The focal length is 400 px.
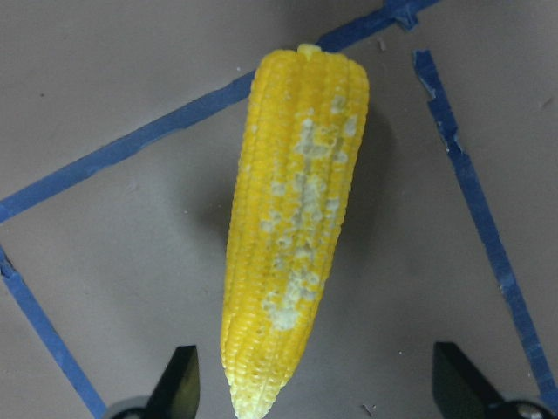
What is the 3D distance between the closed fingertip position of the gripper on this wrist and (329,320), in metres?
0.067

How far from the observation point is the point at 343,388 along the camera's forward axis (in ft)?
0.770

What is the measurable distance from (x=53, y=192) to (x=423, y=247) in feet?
0.640

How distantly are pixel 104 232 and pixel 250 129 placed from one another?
0.101m

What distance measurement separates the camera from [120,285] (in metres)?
0.217

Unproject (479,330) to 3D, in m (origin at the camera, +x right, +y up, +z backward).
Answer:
(0.113, -0.068, -0.230)

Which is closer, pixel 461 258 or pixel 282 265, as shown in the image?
pixel 282 265

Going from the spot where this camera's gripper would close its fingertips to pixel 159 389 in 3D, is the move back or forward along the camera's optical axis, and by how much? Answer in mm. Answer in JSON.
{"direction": "back", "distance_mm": 43}

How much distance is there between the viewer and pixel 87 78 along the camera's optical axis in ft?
0.641

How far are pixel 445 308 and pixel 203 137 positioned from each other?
0.528 feet

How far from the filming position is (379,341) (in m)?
0.229

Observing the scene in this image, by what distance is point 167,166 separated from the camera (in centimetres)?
20.5

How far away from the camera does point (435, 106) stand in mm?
203

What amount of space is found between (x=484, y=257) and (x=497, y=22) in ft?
0.394

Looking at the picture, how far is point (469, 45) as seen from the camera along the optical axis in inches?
7.78

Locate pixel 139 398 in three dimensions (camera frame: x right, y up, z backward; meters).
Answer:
(-0.081, -0.108, -0.232)

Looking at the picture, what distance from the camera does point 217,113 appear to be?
7.90 inches

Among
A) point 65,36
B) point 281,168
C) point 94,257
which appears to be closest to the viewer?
point 281,168

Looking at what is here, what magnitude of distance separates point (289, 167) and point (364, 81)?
0.152ft

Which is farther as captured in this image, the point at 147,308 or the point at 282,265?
the point at 147,308

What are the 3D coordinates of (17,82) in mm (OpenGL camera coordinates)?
(-127, 62, -195)

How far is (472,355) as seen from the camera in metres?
0.233

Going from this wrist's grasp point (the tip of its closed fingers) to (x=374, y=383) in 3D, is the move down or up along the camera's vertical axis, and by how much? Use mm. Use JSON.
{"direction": "down", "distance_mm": 43}

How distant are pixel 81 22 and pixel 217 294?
0.492 feet

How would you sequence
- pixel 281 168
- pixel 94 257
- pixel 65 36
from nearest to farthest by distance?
pixel 281 168 < pixel 65 36 < pixel 94 257

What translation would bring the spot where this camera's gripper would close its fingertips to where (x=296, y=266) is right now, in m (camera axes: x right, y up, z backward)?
(-0.006, 0.034, -0.010)
